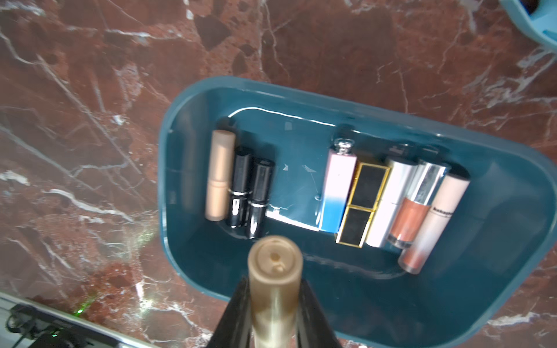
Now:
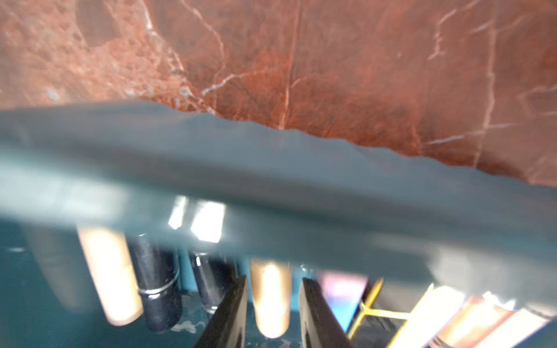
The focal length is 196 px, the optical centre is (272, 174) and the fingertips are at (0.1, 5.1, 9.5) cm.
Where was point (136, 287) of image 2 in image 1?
[228, 189]
